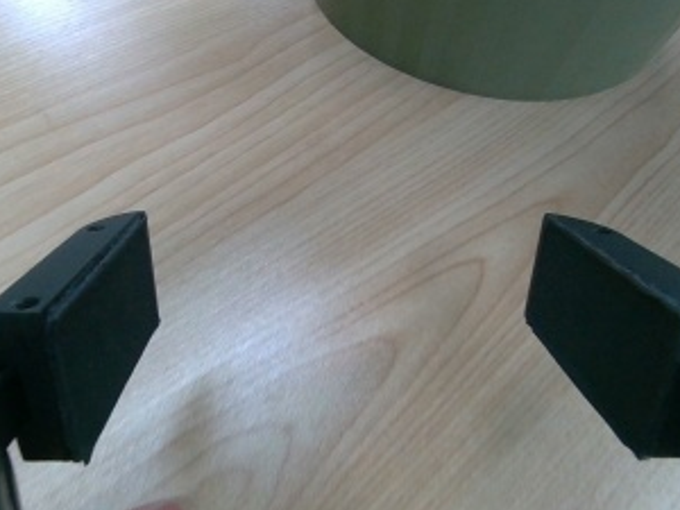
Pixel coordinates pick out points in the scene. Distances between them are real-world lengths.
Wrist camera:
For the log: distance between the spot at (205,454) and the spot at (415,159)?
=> Approx. 11.5 cm.
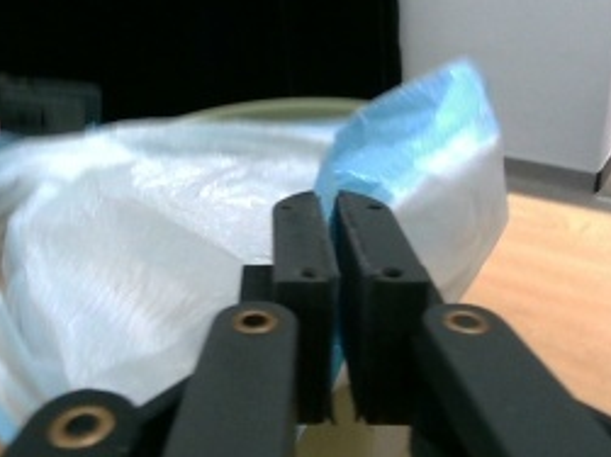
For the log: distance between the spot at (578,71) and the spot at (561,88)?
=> Approx. 7.2 cm.
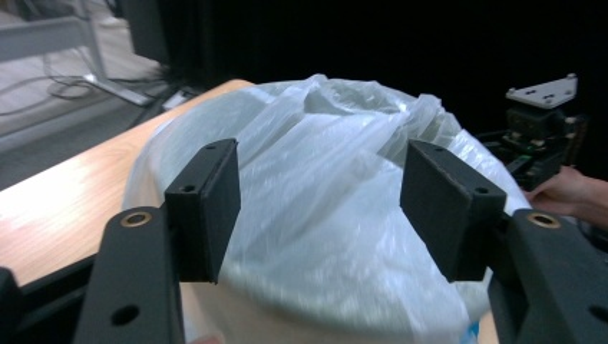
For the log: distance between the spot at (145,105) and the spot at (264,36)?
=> Approx. 79.7 cm.
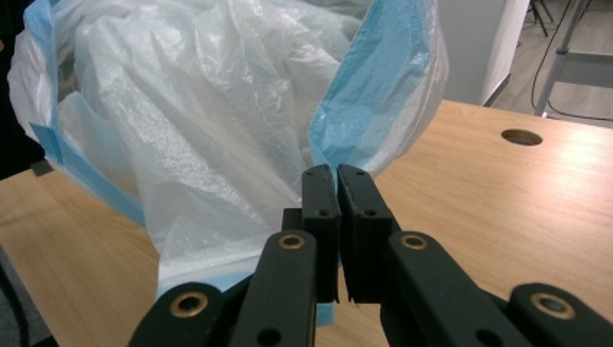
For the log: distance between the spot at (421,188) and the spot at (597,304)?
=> Approx. 17.0 cm.
